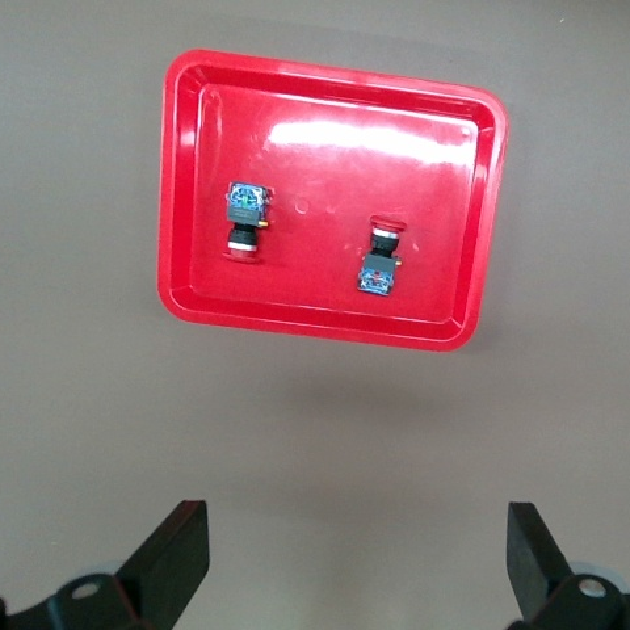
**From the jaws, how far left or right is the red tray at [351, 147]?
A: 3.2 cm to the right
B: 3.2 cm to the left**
B

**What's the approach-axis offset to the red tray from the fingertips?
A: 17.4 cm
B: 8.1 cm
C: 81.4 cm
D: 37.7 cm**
D

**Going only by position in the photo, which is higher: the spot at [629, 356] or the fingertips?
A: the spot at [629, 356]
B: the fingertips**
A

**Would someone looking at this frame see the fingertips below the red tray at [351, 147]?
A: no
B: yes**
B

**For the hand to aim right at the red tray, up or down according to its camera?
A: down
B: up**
B

